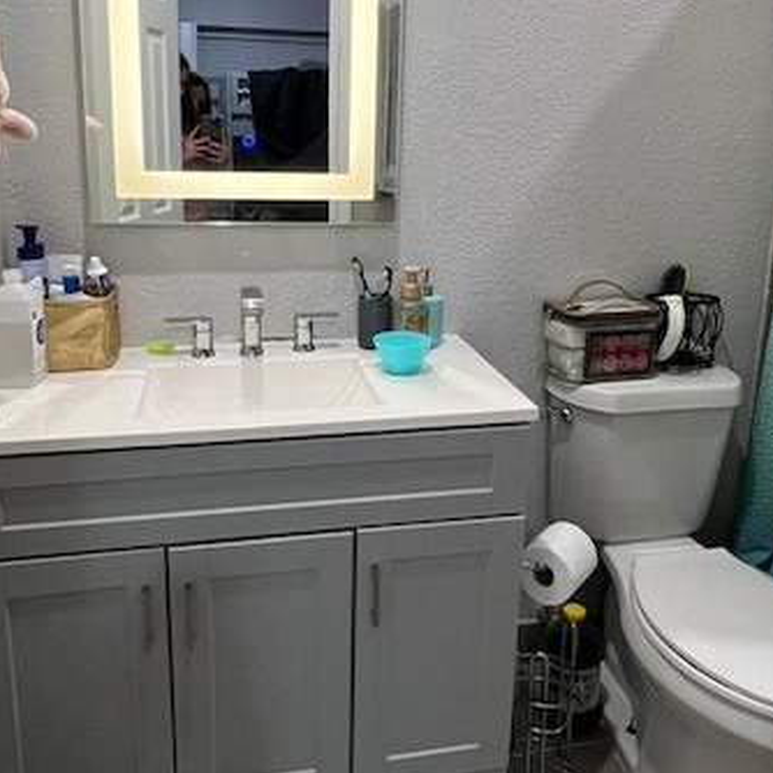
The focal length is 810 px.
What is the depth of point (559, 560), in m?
1.580
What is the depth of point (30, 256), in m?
1.515
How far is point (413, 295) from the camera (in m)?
1.710
